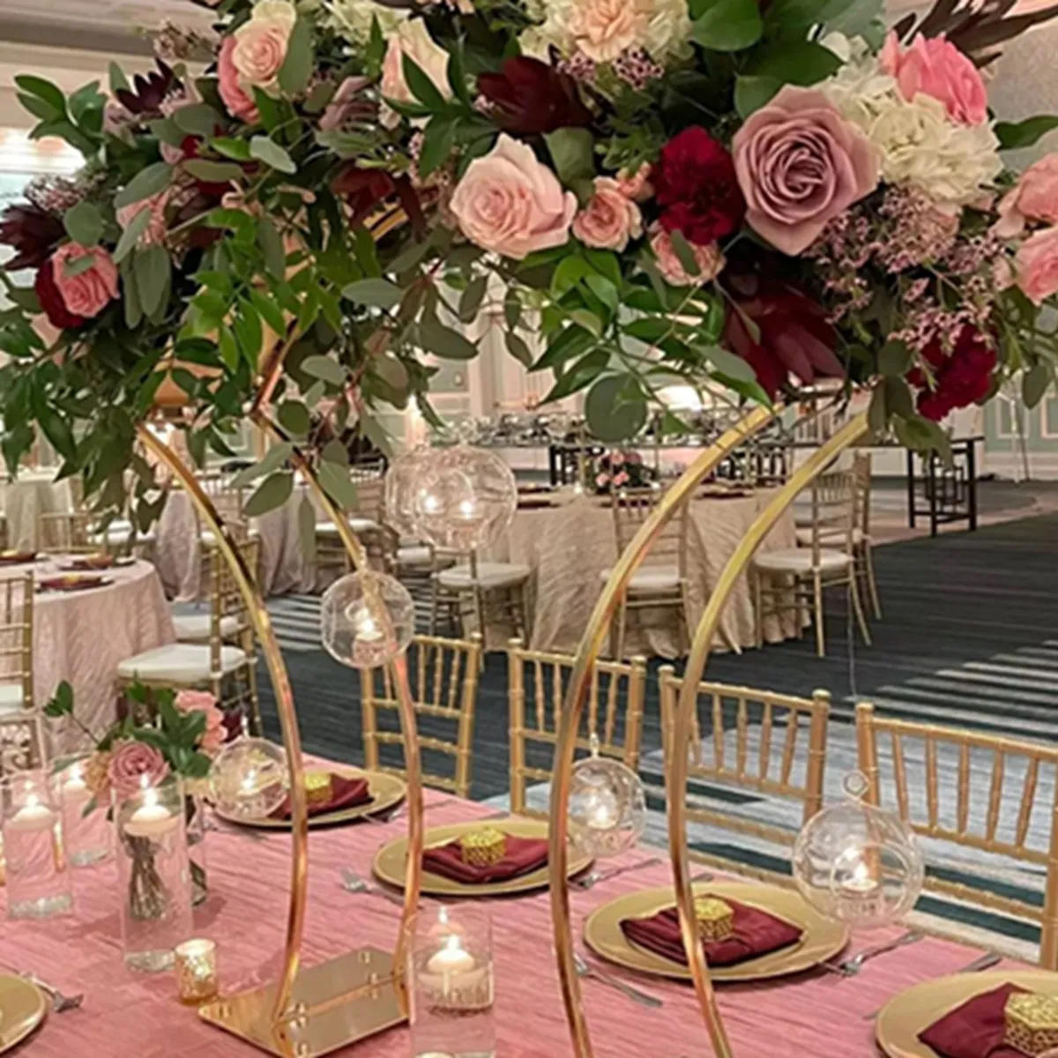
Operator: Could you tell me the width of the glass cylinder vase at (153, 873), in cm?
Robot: Roughly 8.8 centimetres.
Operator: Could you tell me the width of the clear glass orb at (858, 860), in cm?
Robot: Roughly 13.5 centimetres.
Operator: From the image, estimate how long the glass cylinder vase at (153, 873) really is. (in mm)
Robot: Best guess, 224 millimetres.
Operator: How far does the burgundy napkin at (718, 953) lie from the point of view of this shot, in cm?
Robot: Depth: 271.8 centimetres.
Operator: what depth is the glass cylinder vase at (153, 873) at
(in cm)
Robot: Looks like 280.8 centimetres.
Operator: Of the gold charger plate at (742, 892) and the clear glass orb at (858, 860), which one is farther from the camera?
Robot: The gold charger plate, it's more distant.
